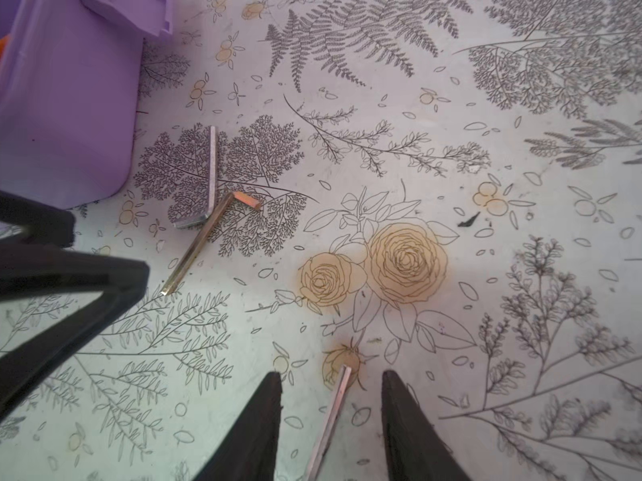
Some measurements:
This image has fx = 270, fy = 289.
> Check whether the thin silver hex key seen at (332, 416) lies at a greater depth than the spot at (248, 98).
no
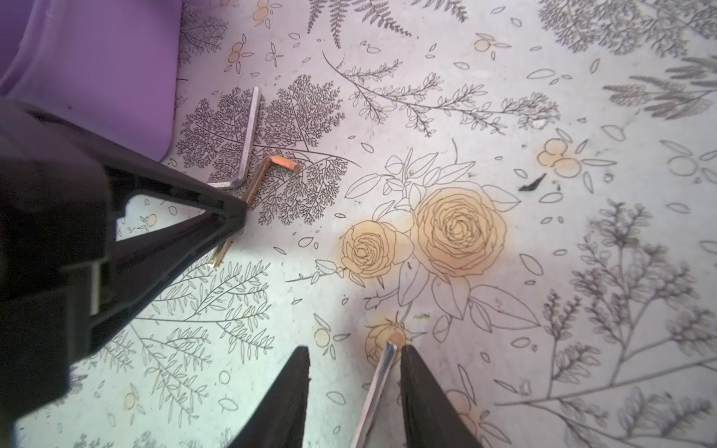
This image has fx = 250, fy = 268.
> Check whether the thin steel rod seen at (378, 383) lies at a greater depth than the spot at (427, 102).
no
